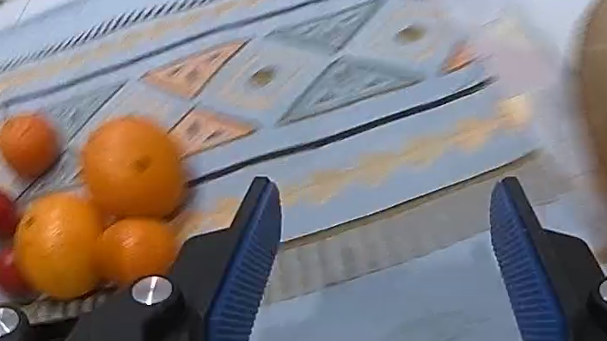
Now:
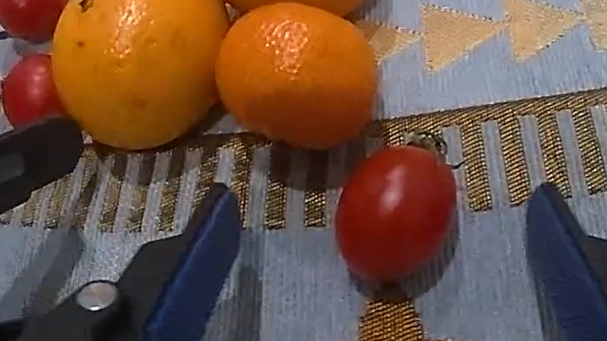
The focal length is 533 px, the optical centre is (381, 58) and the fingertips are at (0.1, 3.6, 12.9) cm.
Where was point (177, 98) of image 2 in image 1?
[83, 270]
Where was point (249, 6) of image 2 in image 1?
[114, 219]
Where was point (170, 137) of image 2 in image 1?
[84, 292]
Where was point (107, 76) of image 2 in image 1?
[46, 262]
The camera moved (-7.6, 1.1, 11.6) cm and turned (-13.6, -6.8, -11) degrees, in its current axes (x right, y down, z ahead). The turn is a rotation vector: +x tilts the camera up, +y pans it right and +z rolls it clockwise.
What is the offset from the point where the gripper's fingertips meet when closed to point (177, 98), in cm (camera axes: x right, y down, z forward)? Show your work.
Match in image 1: (83, 270)
Lens distortion: too large to triangulate
Depth ≈ 13.1 cm
Right of the camera ≈ -5.3 cm
Down from the camera ≈ 1.0 cm
From the fingertips = (right, down, depth) − fingertips = (-5.3, 1.0, 13.1) − (0.1, 3.6, 12.9) = (-5.4, -2.6, 0.2) cm
Would closing now pinch that exact spot? no
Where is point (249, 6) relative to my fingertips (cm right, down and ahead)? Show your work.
Match in image 1: (114, 219)
Lens distortion: too large to triangulate
Depth ≈ 14.7 cm
Right of the camera = (x − centre x) × depth / focal length = (249 − 381) × 14.7 / 533 = -3.6 cm
Down from the camera = (y − centre y) × depth / focal length = (6 − 58) × 14.7 / 533 = -1.4 cm
From the fingertips = (right, down, depth) − fingertips = (-3.6, -1.4, 14.7) − (0.1, 3.6, 12.9) = (-3.7, -5.0, 1.8) cm
Would closing now pinch that exact spot? no
